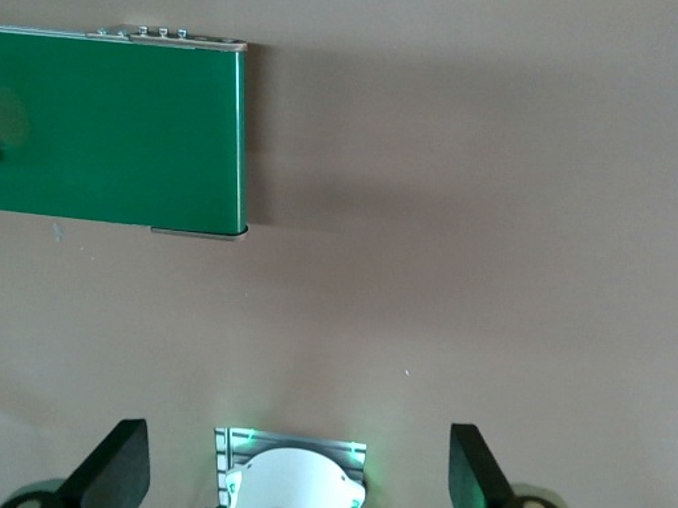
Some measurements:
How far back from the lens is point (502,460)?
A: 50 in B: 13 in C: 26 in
C
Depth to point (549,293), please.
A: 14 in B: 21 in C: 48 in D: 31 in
B
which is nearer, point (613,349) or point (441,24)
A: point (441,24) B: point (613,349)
A
